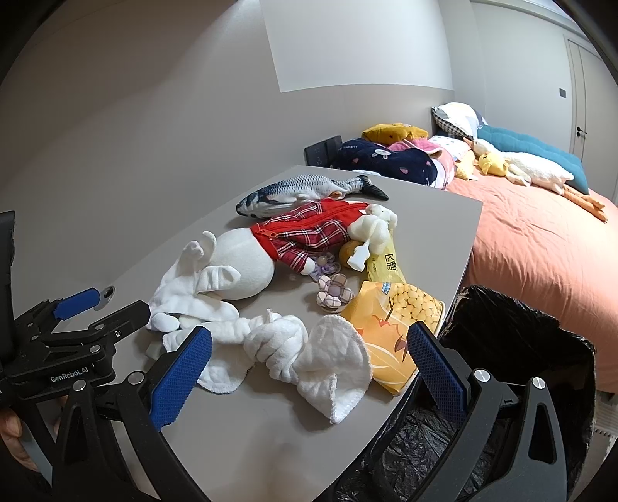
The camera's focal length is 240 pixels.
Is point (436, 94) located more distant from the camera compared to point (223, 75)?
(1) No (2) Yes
(2) Yes

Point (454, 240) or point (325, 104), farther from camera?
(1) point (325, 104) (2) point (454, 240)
(1) point (325, 104)

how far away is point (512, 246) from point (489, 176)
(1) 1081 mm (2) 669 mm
(2) 669 mm

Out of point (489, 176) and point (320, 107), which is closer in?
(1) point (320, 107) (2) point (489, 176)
(1) point (320, 107)

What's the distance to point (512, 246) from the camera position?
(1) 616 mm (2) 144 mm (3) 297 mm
(1) 616 mm

